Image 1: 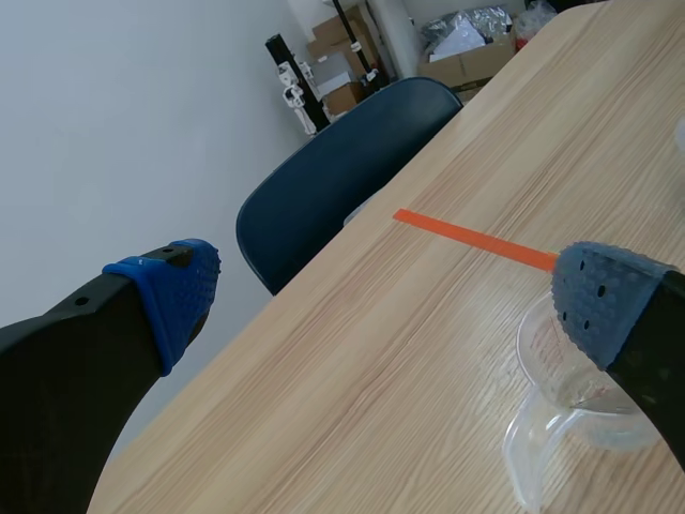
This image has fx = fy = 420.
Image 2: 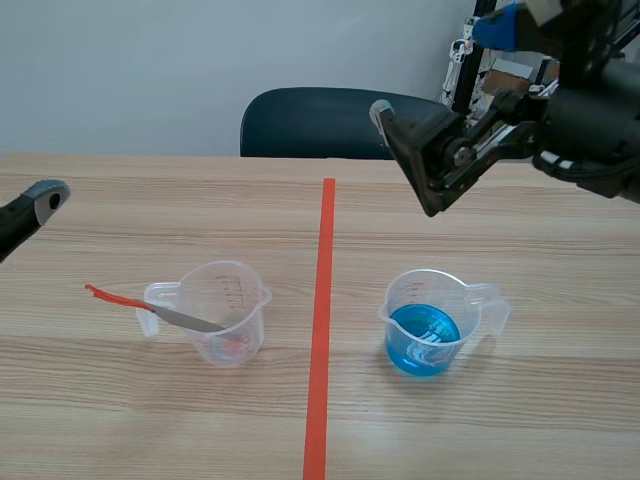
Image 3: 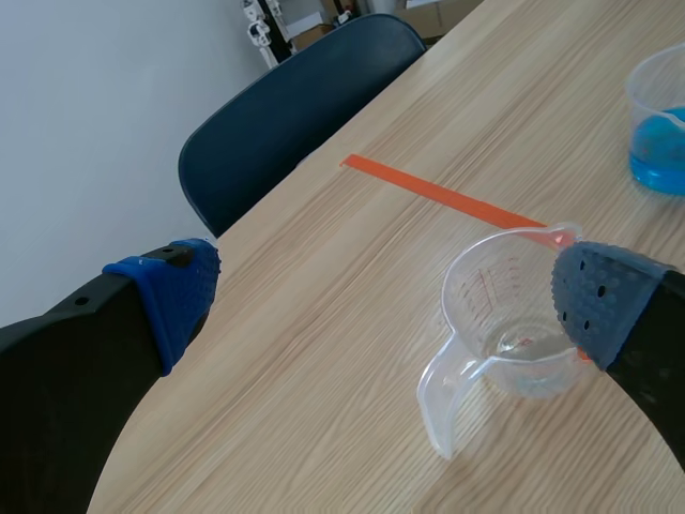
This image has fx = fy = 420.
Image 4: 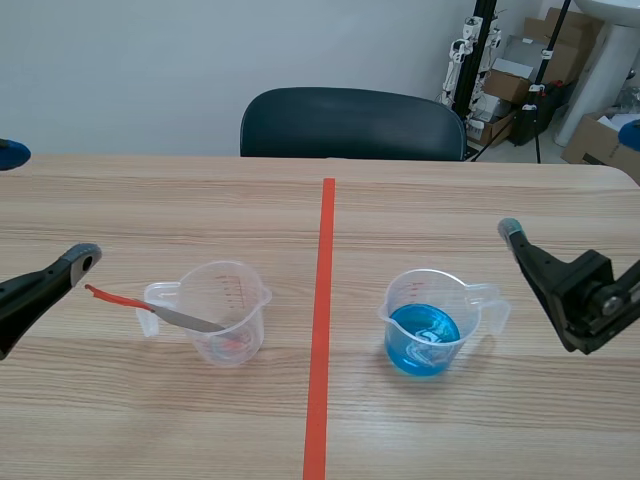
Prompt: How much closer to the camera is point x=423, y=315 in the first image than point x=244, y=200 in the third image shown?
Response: 18.8 cm

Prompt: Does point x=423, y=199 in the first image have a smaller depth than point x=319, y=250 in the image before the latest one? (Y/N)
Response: N

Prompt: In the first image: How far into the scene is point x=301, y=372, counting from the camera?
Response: about 45.8 cm

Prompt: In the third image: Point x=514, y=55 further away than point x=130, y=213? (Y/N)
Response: N

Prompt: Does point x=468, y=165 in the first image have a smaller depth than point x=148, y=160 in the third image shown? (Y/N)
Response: Y

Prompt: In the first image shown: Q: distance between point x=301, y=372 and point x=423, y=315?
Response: about 14.6 cm

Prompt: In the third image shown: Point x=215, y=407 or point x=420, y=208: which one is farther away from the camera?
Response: point x=420, y=208

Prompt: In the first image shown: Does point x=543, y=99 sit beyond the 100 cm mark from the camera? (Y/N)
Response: N

